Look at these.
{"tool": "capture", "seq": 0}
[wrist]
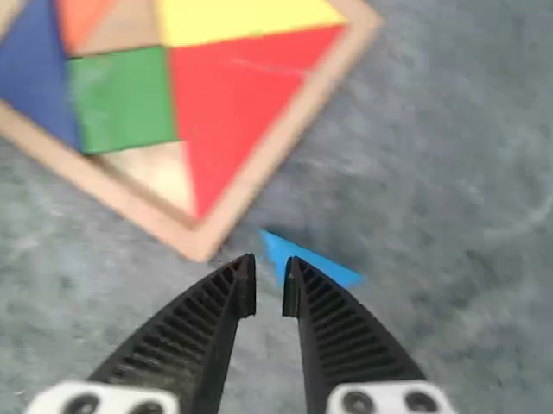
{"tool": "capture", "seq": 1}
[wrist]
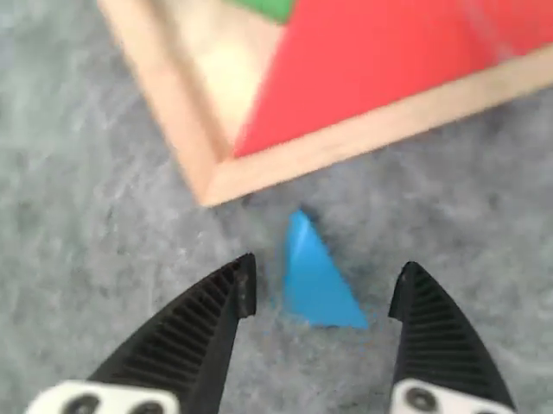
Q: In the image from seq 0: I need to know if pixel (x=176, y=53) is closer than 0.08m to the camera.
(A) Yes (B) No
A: B
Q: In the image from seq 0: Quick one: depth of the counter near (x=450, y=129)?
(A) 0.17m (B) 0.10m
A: A
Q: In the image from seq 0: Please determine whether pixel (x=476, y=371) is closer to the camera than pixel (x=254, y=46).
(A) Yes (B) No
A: B
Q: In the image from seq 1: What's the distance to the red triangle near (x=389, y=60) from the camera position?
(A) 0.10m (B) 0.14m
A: A
